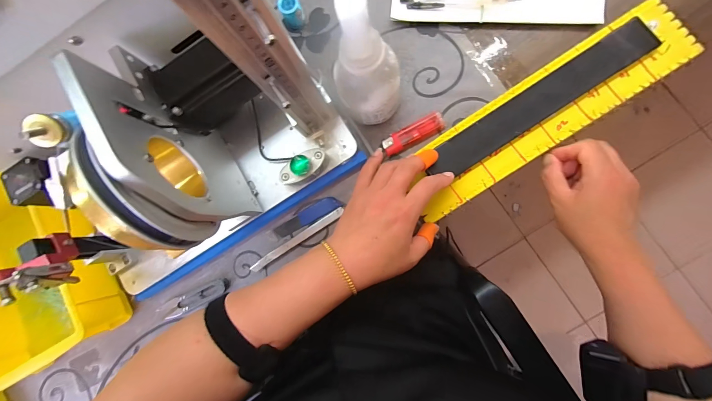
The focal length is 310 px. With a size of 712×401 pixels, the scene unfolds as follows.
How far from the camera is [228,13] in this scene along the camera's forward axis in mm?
173

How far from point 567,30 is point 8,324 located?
0.816 meters

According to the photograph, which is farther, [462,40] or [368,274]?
[462,40]

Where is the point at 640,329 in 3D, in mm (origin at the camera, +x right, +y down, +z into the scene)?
(275, 125, 295)

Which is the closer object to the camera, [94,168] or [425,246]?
[94,168]

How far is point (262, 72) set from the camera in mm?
238

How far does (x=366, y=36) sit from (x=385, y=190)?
0.142m

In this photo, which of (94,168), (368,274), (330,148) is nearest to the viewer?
(94,168)

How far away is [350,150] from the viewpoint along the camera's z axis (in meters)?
0.365

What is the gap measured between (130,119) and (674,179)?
127.4 centimetres

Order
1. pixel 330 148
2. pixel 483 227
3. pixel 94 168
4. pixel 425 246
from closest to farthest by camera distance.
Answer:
pixel 94 168 < pixel 425 246 < pixel 330 148 < pixel 483 227

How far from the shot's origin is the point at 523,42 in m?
0.369

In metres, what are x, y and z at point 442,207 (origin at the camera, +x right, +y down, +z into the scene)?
(0.100, 0.008, 0.356)

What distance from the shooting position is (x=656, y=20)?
13.11 inches

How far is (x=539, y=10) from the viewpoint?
35.5 centimetres

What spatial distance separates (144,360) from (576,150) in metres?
0.470

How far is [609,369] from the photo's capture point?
0.969ft

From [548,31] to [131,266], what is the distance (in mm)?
596

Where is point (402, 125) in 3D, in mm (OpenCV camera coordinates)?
(58, -94, 381)

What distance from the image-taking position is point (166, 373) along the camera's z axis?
0.251 meters

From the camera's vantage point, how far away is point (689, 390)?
0.270 metres

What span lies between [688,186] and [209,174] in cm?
122.6

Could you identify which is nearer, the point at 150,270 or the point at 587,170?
the point at 587,170
